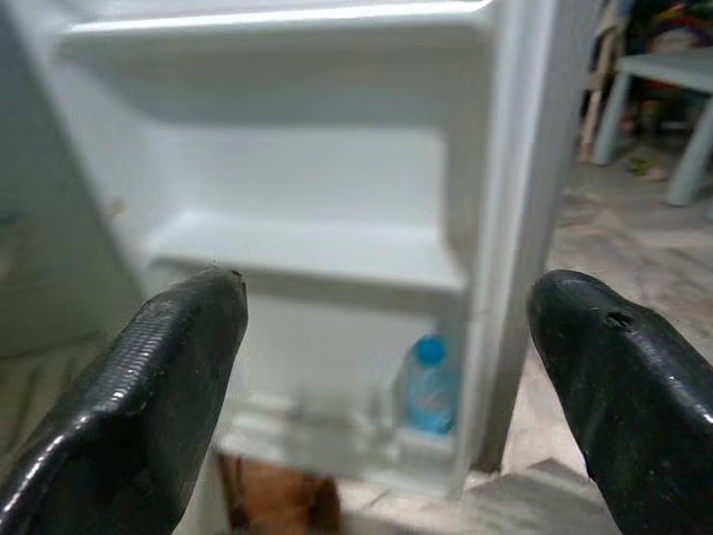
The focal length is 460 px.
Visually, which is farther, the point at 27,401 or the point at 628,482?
the point at 27,401

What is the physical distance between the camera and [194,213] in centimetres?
53.6

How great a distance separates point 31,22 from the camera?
38.9cm

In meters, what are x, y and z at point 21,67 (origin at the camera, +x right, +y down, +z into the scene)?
(-0.298, -0.177, 0.404)

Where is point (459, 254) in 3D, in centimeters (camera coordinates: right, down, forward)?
(9.8, -1.2, 44.7)

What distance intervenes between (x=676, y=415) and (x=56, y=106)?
519 millimetres

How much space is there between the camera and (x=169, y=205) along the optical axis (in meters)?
0.522

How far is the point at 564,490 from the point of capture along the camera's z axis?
859 millimetres

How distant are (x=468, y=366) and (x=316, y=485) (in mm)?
507

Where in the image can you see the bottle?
(427, 385)

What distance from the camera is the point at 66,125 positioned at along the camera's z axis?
0.438 m

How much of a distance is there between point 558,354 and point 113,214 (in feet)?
1.681

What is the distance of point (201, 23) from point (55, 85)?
16.4cm

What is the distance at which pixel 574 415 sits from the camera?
8.4 centimetres

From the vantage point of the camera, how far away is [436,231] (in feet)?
1.515

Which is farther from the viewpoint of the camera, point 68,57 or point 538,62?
point 68,57

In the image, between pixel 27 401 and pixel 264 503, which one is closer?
pixel 27 401

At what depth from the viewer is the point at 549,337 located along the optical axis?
3.63 inches
